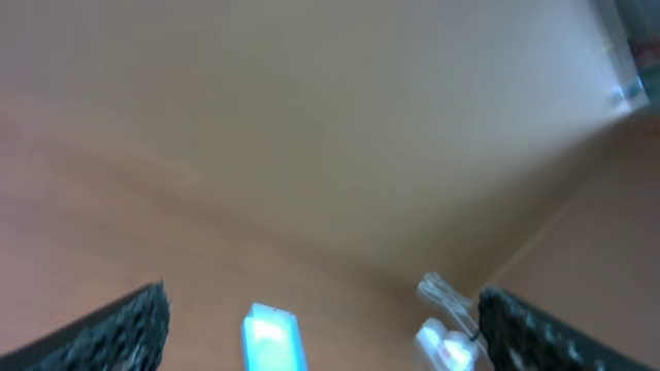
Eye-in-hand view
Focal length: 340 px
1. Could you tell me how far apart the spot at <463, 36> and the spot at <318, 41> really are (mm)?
294
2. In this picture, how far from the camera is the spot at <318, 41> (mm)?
571
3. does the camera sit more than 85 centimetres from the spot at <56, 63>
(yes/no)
no
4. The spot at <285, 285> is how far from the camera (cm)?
53.7
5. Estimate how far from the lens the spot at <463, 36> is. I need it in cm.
64.7
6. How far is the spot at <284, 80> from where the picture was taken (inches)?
23.0
